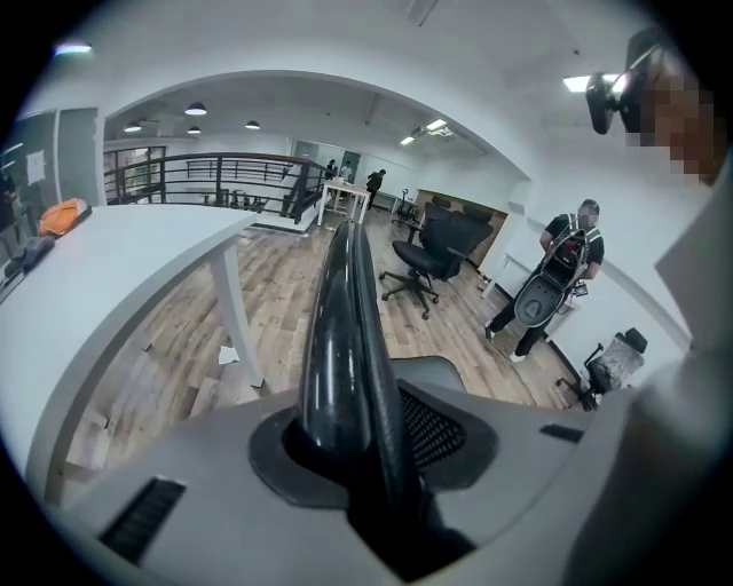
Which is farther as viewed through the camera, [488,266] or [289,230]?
[488,266]

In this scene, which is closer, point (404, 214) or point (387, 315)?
point (387, 315)

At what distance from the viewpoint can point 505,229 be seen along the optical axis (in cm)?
274.5

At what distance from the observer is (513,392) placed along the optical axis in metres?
1.028

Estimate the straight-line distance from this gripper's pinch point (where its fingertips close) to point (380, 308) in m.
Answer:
1.348

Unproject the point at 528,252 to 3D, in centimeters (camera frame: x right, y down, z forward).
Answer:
(276.1, -73.1, 233.0)

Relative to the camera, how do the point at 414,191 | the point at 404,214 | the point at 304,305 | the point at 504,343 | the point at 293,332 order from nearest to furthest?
the point at 293,332 < the point at 304,305 < the point at 504,343 < the point at 404,214 < the point at 414,191

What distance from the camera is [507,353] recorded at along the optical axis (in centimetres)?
142.0

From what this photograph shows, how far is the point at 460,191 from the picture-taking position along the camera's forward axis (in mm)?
4031

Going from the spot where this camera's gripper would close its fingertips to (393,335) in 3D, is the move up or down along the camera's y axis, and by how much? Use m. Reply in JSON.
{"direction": "down", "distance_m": 0.249}

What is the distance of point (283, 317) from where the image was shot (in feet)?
3.524

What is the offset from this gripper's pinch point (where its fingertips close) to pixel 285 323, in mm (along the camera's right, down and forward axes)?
(-543, 133, 932)

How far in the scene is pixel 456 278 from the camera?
2.639 metres

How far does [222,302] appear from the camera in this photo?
38.7 cm

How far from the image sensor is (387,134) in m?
4.420

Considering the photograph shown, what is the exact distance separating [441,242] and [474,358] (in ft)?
3.733

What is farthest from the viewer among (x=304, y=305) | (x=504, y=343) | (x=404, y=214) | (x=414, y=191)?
(x=414, y=191)

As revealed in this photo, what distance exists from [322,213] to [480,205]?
356.8cm

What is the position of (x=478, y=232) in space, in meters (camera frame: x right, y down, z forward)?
(0.974, -0.551, 1.352)

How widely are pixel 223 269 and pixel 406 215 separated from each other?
17.492ft

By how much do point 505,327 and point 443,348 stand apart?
1.253 meters

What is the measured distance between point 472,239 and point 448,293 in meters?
0.873

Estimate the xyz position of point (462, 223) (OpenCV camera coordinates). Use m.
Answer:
(0.910, -0.694, 1.508)

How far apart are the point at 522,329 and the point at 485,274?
156.4 cm

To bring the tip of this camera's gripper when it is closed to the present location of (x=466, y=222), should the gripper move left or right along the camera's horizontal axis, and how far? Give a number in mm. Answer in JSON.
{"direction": "right", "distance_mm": 934}

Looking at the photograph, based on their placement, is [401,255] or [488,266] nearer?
[401,255]

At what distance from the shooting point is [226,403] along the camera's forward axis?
56.0 cm
